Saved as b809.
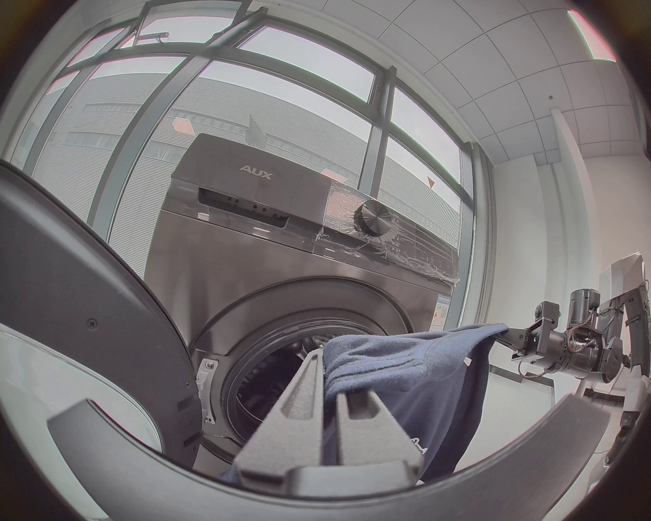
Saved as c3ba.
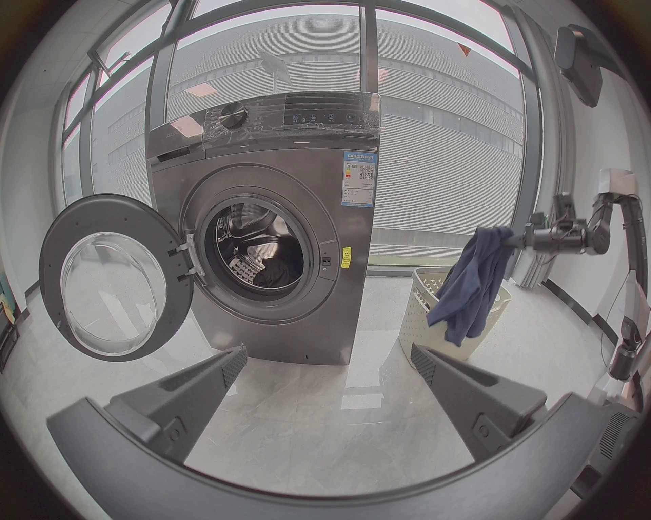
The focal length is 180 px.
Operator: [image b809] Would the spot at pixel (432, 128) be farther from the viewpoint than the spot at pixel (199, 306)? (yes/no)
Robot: Yes.
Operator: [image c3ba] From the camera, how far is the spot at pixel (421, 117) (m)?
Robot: Its depth is about 0.821 metres.
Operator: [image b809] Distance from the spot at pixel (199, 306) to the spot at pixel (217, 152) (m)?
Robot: Close to 0.204 metres.
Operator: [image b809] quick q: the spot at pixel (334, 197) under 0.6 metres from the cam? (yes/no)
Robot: Yes.
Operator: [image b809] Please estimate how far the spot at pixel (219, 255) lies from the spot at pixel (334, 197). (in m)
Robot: Best guess: 0.176 metres.
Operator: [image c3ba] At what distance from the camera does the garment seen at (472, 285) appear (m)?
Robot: About 0.332 metres from the camera.
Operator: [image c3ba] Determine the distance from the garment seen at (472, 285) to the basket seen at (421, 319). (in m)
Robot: Estimated: 0.264 metres.
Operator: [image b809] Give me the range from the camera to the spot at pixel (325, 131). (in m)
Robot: I'd say 1.101 metres.
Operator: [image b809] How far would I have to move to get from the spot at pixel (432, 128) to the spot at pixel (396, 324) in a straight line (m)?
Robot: Roughly 2.373 metres.
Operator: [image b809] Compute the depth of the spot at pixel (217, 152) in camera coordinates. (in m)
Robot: The depth is 0.189 metres.
